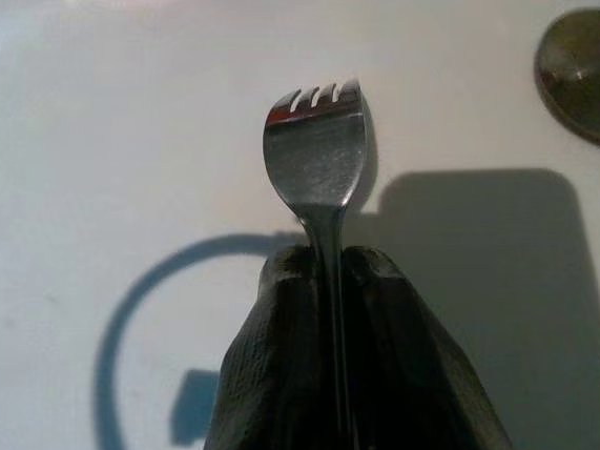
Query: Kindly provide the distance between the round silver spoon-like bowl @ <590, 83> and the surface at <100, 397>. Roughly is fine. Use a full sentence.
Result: Measured in 3D, the distance from the round silver spoon-like bowl @ <590, 83> to the surface at <100, 397> is 16 centimeters.
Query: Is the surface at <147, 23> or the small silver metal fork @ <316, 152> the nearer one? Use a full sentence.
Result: Of the surface at <147, 23> and the small silver metal fork @ <316, 152>, the lower depth value goes to the small silver metal fork @ <316, 152>.
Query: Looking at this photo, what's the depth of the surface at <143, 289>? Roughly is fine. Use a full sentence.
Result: The picture puts the surface at <143, 289> at a depth of 12 centimeters.
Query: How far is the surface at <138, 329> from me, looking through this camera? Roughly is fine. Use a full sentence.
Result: Looking through the camera, the surface at <138, 329> is about 11 centimeters away.
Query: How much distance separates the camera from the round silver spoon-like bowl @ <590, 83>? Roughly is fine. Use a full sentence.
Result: The scene depth at the round silver spoon-like bowl @ <590, 83> is 13 centimeters.
